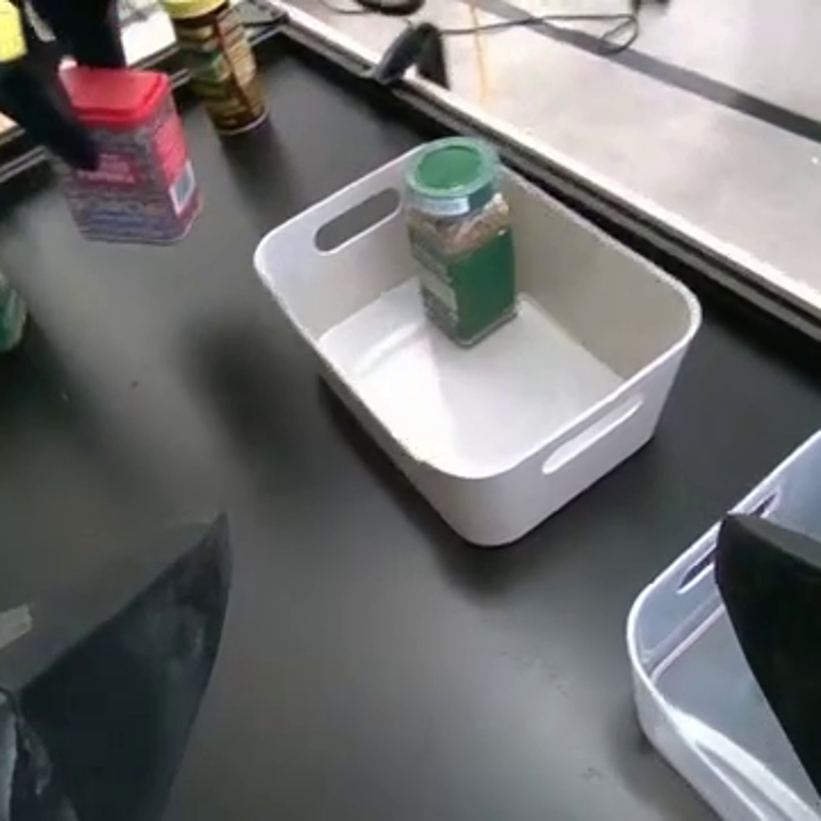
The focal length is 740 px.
**What's the green-lidded jar located at (457, 213)'s width?
a) 2.0 inches
b) 3.7 inches**
a

**Give me the range from the camera to the green-lidded jar located at (457, 213).
a) 25.0 inches
b) 13.8 inches**
b

**Can you estimate how long the green-lidded jar located at (457, 213) is?
a) 4.4 inches
b) 8.3 inches**
a

